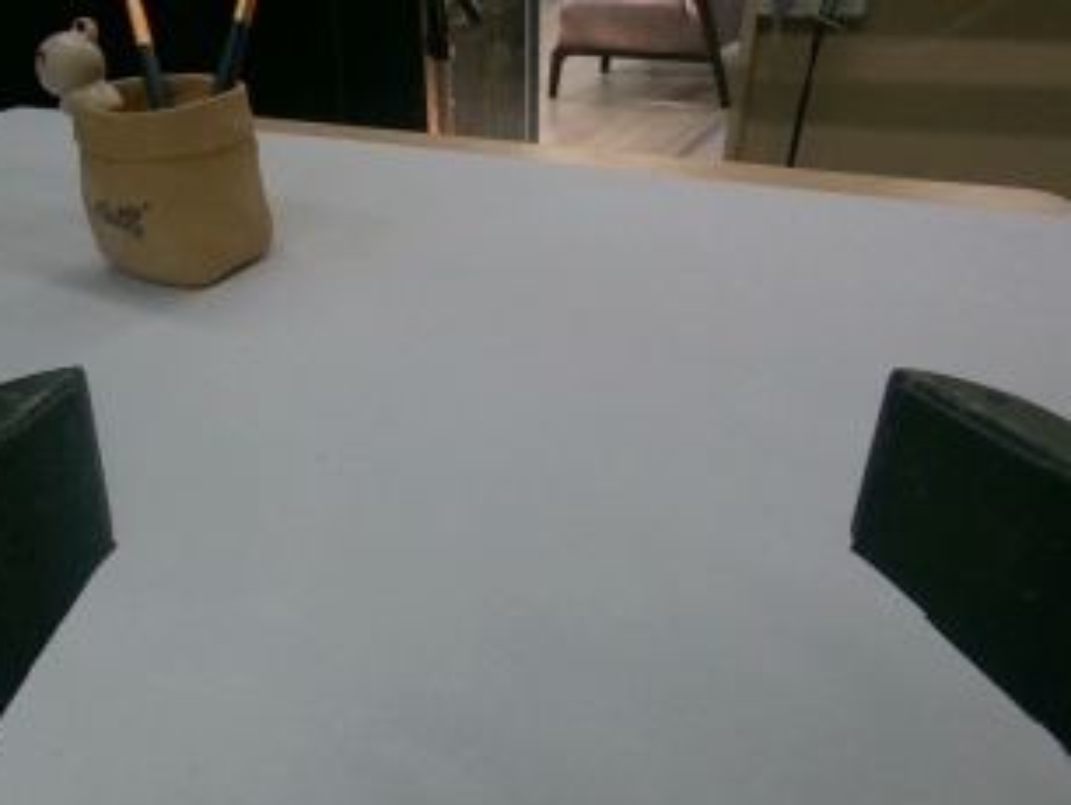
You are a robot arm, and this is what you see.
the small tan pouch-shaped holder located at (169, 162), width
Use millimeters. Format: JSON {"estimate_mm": 74}
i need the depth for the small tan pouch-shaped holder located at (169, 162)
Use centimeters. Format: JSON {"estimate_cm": 30.7}
